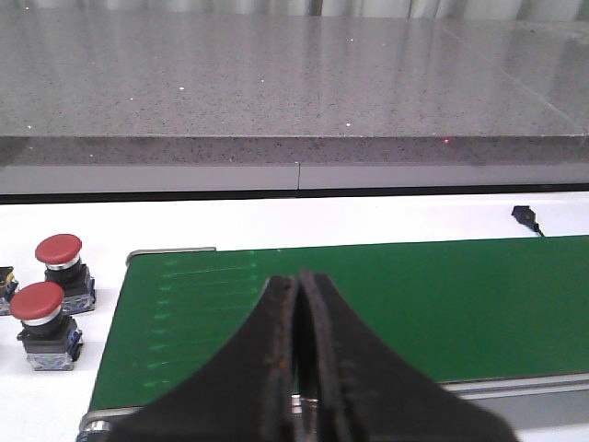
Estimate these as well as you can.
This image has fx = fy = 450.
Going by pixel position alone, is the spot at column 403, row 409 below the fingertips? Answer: yes
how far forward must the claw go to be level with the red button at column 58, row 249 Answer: 27.3 cm
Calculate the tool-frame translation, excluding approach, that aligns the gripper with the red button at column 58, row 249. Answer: 20.7 cm left and 11.0 cm down
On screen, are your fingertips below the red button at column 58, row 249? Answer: yes
